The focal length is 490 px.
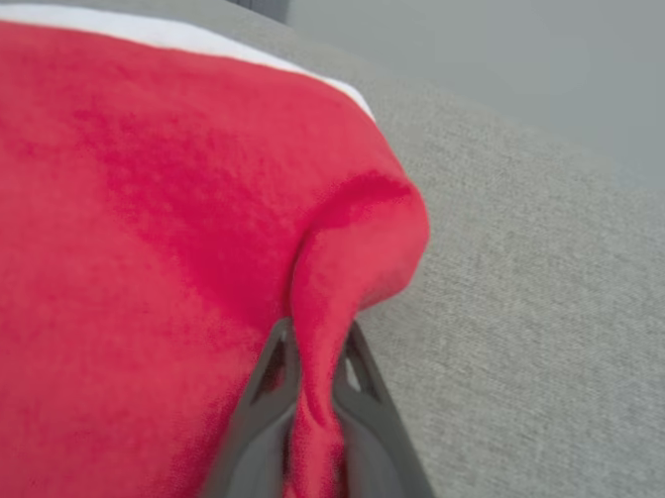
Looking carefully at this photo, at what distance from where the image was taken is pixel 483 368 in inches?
5.82

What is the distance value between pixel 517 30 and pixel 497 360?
445mm

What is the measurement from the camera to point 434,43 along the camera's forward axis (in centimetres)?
53.2

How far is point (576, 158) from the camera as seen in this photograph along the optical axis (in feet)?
0.80

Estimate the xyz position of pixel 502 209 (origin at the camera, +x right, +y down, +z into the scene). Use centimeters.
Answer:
(6.6, -1.5, 19.7)

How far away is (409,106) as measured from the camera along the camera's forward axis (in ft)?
0.75

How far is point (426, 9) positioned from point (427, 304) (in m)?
0.44

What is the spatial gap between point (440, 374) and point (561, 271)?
72 mm

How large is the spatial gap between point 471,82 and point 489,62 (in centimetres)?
2.7

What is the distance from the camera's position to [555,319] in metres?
0.17

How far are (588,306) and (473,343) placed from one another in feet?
0.17

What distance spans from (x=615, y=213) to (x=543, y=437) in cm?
12.2

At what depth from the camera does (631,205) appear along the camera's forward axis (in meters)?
0.23

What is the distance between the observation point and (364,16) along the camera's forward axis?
53.3 centimetres

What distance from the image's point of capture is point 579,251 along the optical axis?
0.19 metres

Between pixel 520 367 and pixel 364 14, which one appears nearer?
pixel 520 367

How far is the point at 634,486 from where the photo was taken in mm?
138

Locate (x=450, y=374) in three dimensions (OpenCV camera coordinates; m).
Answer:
(0.034, 0.037, 0.143)

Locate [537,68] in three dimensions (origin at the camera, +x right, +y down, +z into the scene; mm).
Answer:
(205, -179, 522)
